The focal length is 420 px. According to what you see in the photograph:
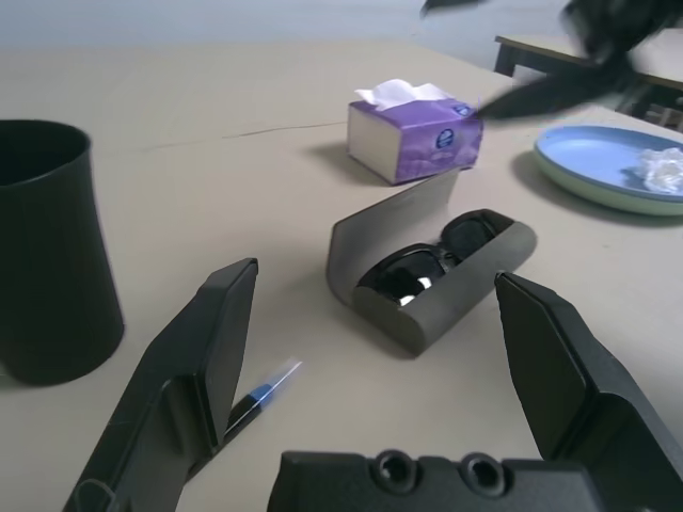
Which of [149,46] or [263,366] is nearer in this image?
[263,366]

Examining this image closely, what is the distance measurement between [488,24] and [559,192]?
1.185m

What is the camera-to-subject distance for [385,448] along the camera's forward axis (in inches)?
8.32

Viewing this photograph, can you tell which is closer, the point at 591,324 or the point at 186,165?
the point at 591,324

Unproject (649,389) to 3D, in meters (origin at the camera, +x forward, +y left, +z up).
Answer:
(0.250, -0.186, -0.080)

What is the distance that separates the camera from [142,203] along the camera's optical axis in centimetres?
38.8

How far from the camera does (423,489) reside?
0.056 m

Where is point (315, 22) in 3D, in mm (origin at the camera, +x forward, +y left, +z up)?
(1095, 64, 616)

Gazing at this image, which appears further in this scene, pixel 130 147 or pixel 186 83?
pixel 186 83

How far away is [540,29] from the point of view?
1479 millimetres

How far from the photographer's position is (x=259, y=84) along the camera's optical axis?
2.329 feet

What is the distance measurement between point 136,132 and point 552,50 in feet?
3.507

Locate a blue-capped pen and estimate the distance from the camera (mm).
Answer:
(261, 392), 226 mm

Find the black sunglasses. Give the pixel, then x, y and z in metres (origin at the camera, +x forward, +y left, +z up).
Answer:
(418,269), at (0.286, -0.054, -0.008)

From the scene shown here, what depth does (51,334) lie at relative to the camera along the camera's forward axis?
0.681ft

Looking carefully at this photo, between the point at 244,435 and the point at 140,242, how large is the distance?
199mm

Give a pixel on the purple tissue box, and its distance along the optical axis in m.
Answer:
[415,139], 0.416 m

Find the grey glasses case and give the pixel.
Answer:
(453, 286)

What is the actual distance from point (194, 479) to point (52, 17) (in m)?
1.002

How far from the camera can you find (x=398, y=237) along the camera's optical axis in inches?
13.54

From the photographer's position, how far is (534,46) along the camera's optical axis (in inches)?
44.74
